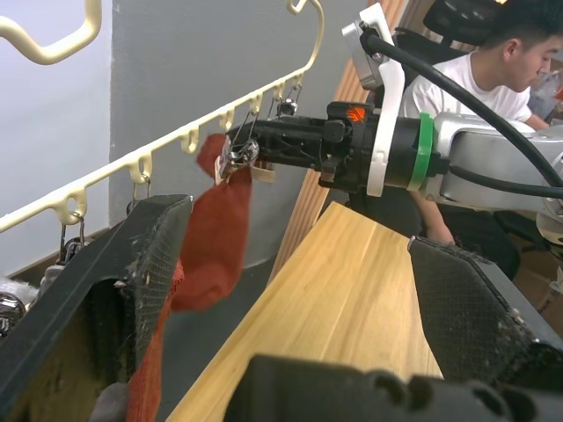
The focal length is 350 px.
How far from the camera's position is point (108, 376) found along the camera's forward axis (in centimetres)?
7.0

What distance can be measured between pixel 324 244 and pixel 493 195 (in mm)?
326

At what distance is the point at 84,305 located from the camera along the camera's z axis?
6.0cm

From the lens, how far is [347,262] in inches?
19.85

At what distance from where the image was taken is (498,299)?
2.78 inches

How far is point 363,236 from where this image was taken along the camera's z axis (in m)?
0.55

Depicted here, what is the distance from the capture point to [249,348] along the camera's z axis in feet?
1.22

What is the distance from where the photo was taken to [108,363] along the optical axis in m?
0.07

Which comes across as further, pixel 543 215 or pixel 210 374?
pixel 210 374

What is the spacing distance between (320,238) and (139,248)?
48.3 centimetres

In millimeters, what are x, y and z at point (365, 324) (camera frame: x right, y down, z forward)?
(104, 136, 415)

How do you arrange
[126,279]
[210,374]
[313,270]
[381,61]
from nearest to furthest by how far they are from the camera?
[126,279]
[381,61]
[210,374]
[313,270]

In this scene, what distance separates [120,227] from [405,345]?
1.316ft

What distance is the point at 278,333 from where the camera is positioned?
0.39m

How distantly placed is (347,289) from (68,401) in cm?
42.3

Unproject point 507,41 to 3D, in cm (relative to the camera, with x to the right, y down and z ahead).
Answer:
(59.5, -44.4, 88.6)

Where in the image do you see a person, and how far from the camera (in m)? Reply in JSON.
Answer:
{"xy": [493, 78], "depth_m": 0.930}

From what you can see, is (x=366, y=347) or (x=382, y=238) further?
(x=382, y=238)
